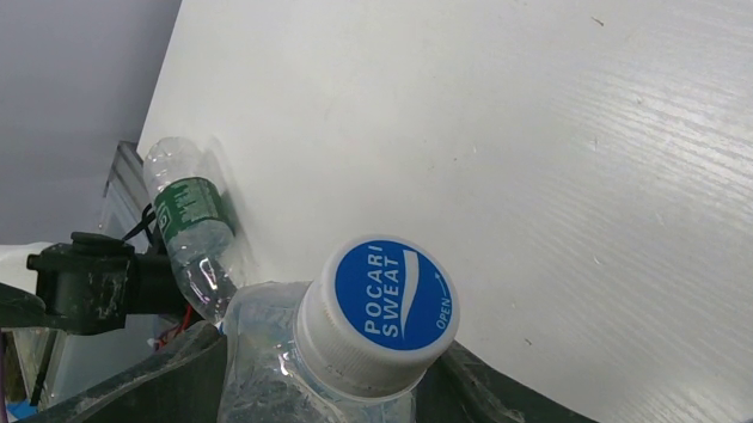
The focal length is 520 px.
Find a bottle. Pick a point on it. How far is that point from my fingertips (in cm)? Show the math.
Where the fingertips would meet: pixel (318, 331), depth ≈ 14.9 cm
Bottle: pixel (181, 173), depth ≈ 49.9 cm
Forward = object depth − fingertip depth = 49.9 − 14.9 = 35.0 cm
Right of the fingertips ≈ -13.9 cm
Down from the fingertips ≈ -10.9 cm
Total distance = √(forward² + right² + down²) = √(35.0² + (-13.9)² + (-10.9)²) = 39.2 cm
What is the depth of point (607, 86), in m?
0.26
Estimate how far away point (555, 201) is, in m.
0.28
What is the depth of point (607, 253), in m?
0.26
